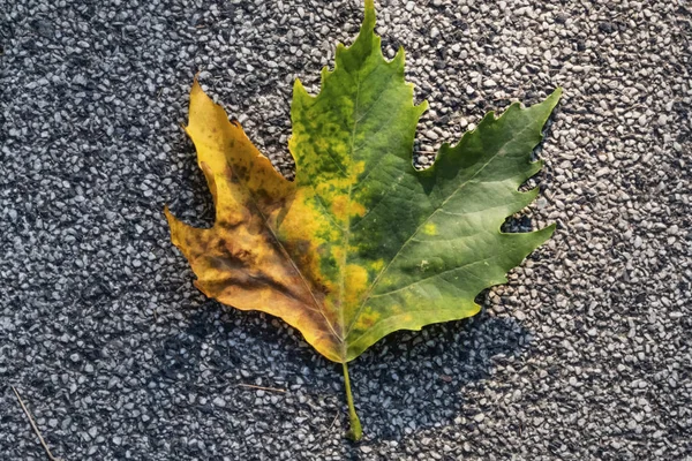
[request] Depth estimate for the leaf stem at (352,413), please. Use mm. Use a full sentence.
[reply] The z-distance from the camera to the leaf stem at (352,413) is 462 mm.
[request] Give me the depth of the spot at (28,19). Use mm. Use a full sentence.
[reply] Seen from the camera, the spot at (28,19) lies at a depth of 472 mm.
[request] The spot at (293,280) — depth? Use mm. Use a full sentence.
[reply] In this image, the depth of the spot at (293,280) is roughly 445 mm.
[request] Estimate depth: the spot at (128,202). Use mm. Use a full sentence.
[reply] Measured from the camera, the spot at (128,202) is 471 mm away.
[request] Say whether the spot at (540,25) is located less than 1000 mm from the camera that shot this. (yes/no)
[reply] yes
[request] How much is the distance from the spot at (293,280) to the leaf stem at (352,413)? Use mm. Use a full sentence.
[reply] Between the spot at (293,280) and the leaf stem at (352,413), the distance is 63 mm.
